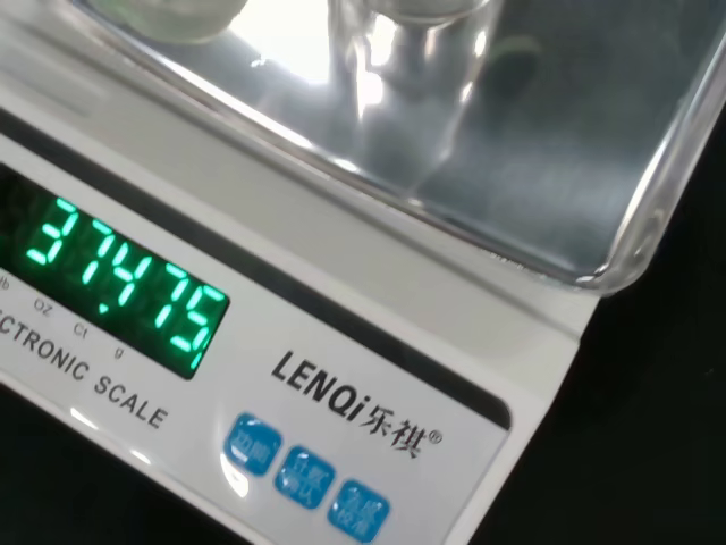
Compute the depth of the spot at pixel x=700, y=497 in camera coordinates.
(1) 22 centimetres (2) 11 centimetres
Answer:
1
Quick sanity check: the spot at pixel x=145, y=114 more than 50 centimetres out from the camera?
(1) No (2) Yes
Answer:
1
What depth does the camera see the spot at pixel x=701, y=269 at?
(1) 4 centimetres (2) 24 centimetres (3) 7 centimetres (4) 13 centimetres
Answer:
2
